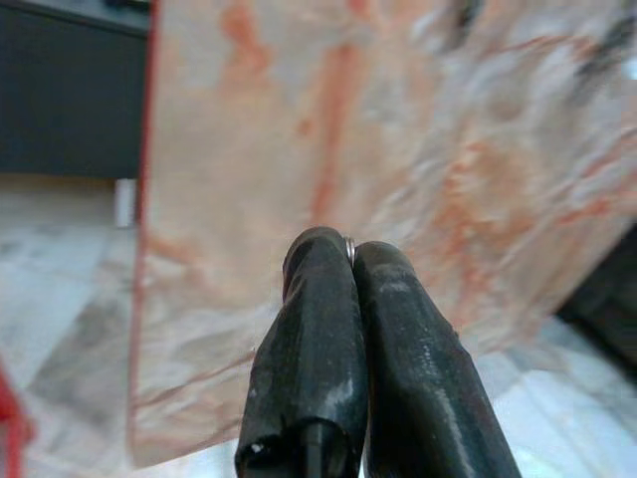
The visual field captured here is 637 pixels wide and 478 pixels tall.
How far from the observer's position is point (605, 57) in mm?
424

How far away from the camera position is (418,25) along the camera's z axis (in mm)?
288

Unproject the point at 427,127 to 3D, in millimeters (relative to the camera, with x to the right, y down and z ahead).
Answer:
(101, -94, 364)

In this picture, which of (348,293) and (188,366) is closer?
(348,293)

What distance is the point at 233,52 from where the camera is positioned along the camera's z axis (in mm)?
241

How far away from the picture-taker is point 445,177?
429 mm

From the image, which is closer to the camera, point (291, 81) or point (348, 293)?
point (348, 293)

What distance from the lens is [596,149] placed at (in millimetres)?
570

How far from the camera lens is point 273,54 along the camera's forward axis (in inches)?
9.95

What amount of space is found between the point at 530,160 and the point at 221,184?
0.391 meters

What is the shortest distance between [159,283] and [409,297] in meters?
0.311

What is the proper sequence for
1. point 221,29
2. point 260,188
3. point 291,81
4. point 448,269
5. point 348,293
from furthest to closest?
point 448,269 > point 260,188 > point 291,81 > point 221,29 > point 348,293

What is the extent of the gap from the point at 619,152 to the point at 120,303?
101.4 cm

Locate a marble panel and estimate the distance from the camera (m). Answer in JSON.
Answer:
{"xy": [397, 149], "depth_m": 0.365}

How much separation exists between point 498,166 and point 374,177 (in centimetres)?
18.3

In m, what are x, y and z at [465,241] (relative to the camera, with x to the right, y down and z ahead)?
(0.207, 0.014, 0.556)

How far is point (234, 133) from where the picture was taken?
27.7cm

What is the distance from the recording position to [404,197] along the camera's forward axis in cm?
41.8
